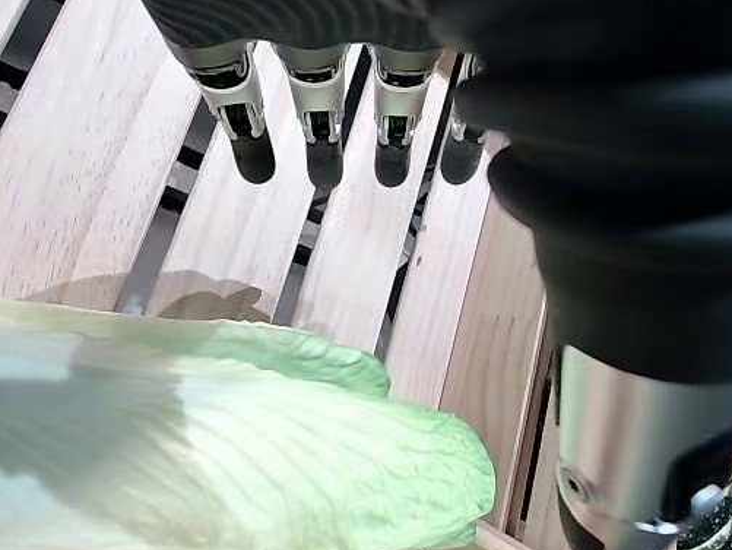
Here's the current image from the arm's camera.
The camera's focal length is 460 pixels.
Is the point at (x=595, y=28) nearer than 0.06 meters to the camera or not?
yes
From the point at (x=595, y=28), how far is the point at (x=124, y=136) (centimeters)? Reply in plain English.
From the point at (x=595, y=28) to the point at (x=124, y=136) it is 19.9 centimeters.
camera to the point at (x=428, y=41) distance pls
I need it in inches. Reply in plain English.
The z-distance from the camera to the point at (x=428, y=41) is 3.6 inches.
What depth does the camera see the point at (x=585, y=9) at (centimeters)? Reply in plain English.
From the viewpoint of this photo, the point at (x=585, y=9) is 4.4 centimeters away.
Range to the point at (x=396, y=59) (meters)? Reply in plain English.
The depth of the point at (x=396, y=59) is 0.118 meters.
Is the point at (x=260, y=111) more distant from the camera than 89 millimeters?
yes
